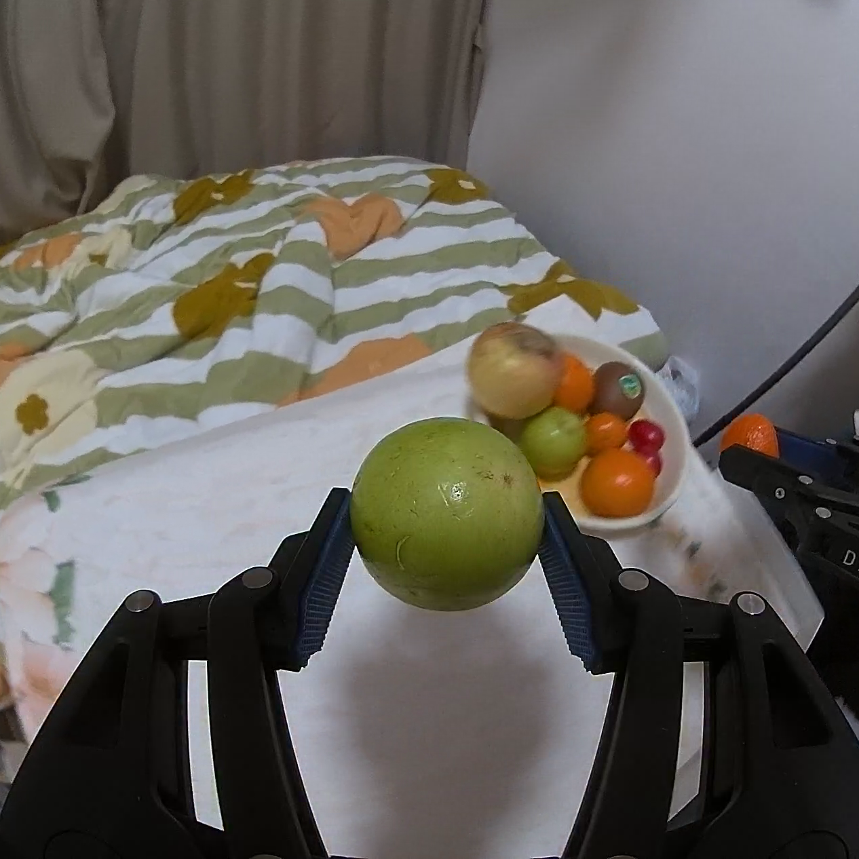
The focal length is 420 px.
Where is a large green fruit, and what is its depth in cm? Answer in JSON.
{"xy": [448, 508], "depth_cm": 8.8}
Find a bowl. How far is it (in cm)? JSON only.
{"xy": [659, 407], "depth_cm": 36.8}
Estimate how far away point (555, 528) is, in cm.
9.7
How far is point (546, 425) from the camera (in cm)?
29.6
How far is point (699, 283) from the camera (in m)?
0.732
